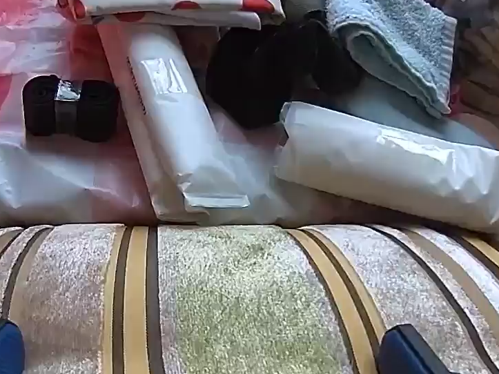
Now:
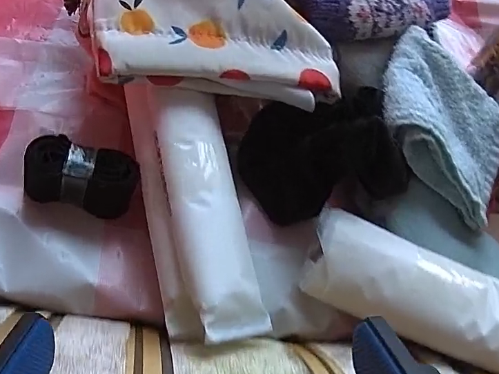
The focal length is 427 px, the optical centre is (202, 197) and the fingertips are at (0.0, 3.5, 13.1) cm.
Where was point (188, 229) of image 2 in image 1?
[160, 120]
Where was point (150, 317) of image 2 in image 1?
[140, 212]
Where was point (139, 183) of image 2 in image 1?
[119, 102]
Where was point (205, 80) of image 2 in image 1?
[163, 14]
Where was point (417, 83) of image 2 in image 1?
out of view
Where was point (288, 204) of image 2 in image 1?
[254, 112]
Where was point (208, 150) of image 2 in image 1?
[173, 63]
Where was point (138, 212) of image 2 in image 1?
[123, 130]
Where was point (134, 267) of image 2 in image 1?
[124, 175]
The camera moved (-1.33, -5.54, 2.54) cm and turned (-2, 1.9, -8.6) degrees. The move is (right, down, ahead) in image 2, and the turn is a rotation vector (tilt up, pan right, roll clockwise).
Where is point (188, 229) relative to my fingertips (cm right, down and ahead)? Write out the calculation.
Match in image 1: (160, 120)
Lens distortion: small
Corrected for the turn = (160, 120) rotated by (2, -1.9, 8.6) degrees = (159, 98)
Parallax in y = 98 - 229 = -131 px
Pixels from centre = 98 - 197 = -99 px
Depth = (focal length × move down - pixels from centre × move ahead) / parallax = (427 × (-5.54) - (-99) × 2.54) / (-131) = (-2365.58 - (-251.46)) / (-131) = -2114.12 / (-131) = 16.1 cm
Right of the camera = (x - centre x) × depth / focal length = (188 - 202) × 16.1 / 427 = -0.5 cm
Down from the camera = (y - centre y) × depth / focal length = (229 - 197) × 16.1 / 427 = 1.2 cm
From the fingertips = (right, down, depth) - fingertips = (-0.5, 1.2, 16.1) - (0.0, 3.5, 13.1) = (-0.5, -2.3, 3.0) cm
Would closing now pinch that exact spot? no
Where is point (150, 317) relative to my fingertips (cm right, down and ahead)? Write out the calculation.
Match in image 1: (140, 212)
Lens distortion: small
Corrected for the turn = (140, 212) rotated by (2, -1.9, 8.6) degrees = (125, 187)
Parallax in y = 187 - 317 = -130 px
Pixels from centre = 187 - 197 = -10 px
Depth = (focal length × move down - pixels from centre × move ahead) / parallax = (427 × (-5.54) - (-10) × 2.54) / (-130) = (-2365.58 - (-25.4)) / (-130) = -2340.18 / (-130) = 18.0 cm
Right of the camera ≈ -2.3 cm
Down from the camera ≈ 5.3 cm
From the fingertips = (right, down, depth) - fingertips = (-2.3, 5.3, 18.0) - (0.0, 3.5, 13.1) = (-2.3, 1.8, 4.9) cm
Would closing now pinch that exact spot? no
